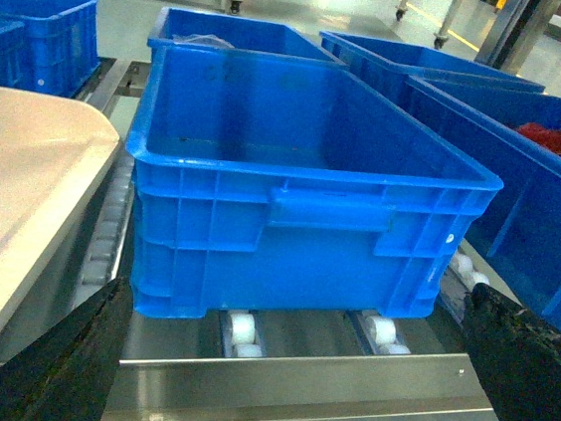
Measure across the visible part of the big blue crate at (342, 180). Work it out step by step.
Physical span ≈ 32.2 cm
Edge pixels: (135, 182), (499, 180)
Span in pixels = √((499 − 135)² + (182 − 180)²) = 364 px
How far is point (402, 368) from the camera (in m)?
0.366
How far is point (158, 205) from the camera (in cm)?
31.4
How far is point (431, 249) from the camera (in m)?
0.379
